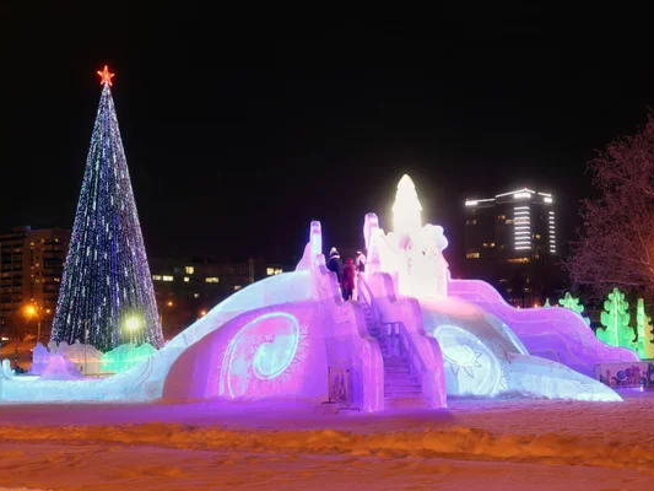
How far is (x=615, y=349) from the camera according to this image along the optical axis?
26849 mm

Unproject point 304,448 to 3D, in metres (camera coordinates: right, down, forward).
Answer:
(-0.30, 2.80, 12.19)

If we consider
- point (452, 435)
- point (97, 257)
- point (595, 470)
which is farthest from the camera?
point (97, 257)

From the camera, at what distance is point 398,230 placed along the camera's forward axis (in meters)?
25.5

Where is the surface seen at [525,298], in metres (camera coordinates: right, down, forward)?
(17.90, 4.81, 79.76)

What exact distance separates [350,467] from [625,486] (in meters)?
3.11

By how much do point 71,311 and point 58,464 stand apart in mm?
21698

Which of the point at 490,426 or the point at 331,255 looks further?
the point at 331,255

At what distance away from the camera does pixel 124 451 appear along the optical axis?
12.1 meters

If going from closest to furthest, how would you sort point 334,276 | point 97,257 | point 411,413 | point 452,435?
point 452,435 < point 411,413 < point 334,276 < point 97,257

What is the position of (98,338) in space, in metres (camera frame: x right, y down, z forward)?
(-8.89, 3.61, 34.37)

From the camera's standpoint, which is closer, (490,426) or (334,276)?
(490,426)

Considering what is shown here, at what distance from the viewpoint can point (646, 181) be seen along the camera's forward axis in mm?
24083

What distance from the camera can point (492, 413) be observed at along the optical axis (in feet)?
55.0

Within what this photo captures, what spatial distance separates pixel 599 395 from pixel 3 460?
534 inches

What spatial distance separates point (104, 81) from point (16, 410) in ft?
46.4

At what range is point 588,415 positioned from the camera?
16.1 m

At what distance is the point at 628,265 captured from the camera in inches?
1002

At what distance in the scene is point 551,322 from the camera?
2715cm

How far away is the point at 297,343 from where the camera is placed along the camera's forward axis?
844 inches

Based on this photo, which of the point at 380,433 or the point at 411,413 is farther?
the point at 411,413

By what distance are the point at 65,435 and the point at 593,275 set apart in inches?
662

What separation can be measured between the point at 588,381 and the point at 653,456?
9776 millimetres
